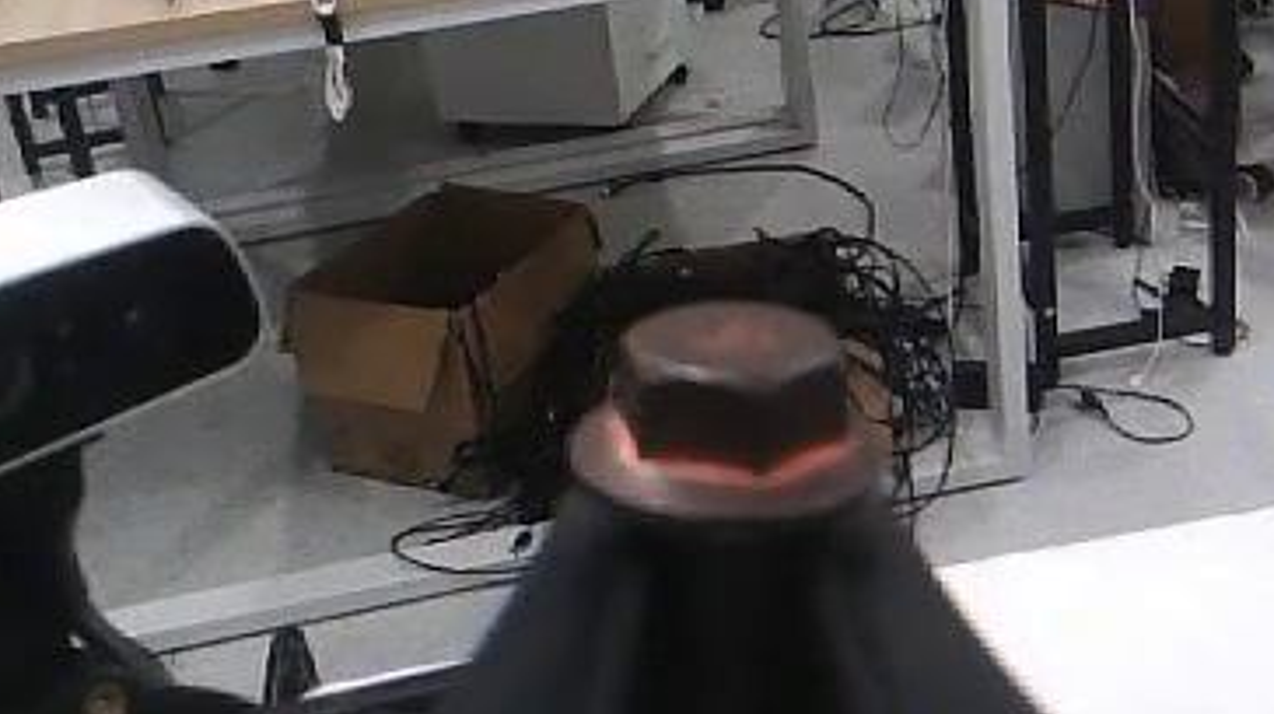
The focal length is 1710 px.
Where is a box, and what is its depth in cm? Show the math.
Location: (425, 323)
Endpoints: (322, 415), (598, 224)
Size in pixels = sqrt((598 - 322)^2 + (415 - 224)^2) = 336 px
Actual size ≈ 43.1 cm
Depth = focal length * actual size / size in pixels = 1710 * 43.1 / 336 = 219.3 cm
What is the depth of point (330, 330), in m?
2.15
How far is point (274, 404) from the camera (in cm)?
242.3
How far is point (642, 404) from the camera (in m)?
0.11
